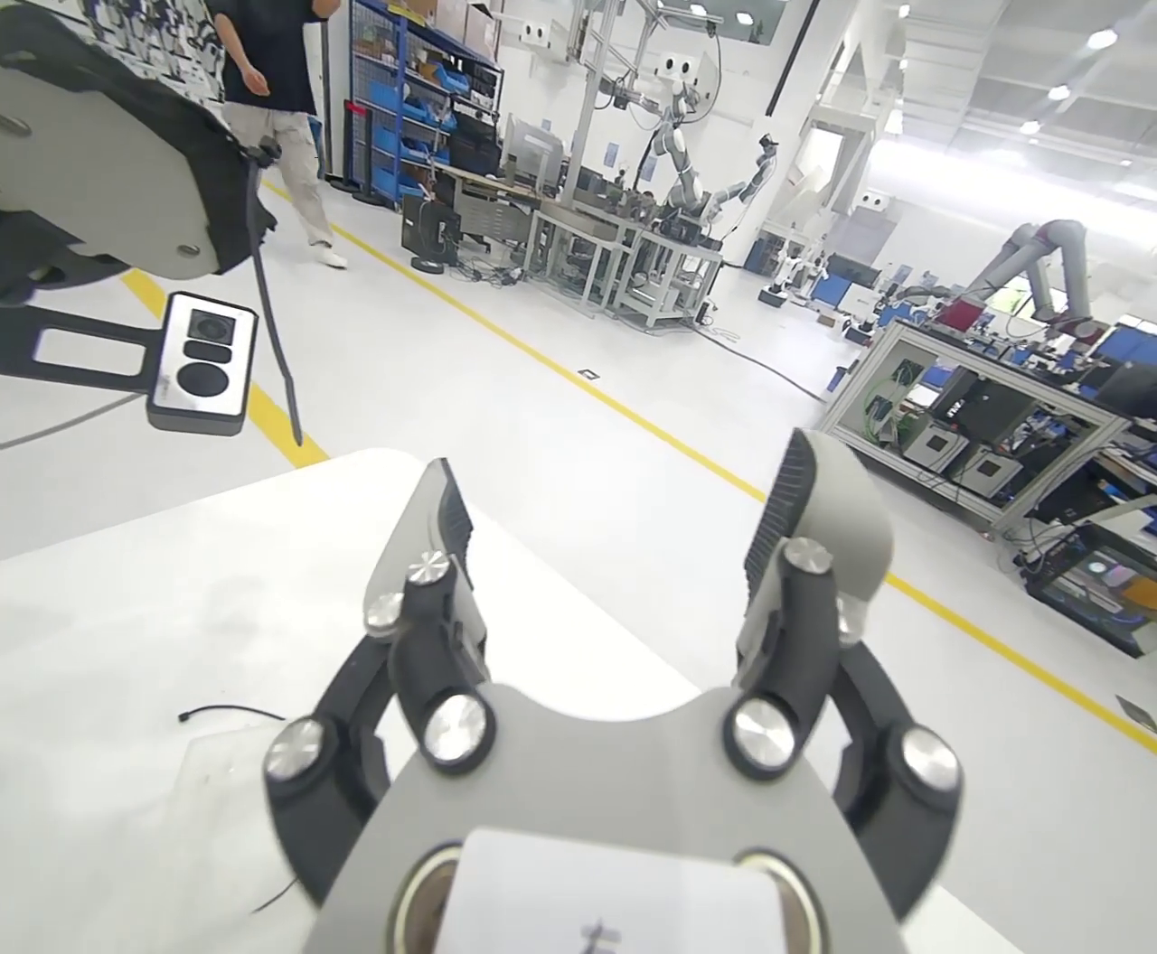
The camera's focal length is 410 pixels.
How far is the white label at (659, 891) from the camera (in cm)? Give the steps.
True size ≈ 3.5 cm
Edges: (451, 891), (777, 891)
Apparent size = 777 - 451 = 326 px
Distance = focal length · true size / apparent size = 410 · 3.5 / 326 = 4.4 cm
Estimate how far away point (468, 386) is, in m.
2.149
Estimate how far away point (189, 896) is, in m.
0.220
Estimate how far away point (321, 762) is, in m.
0.061
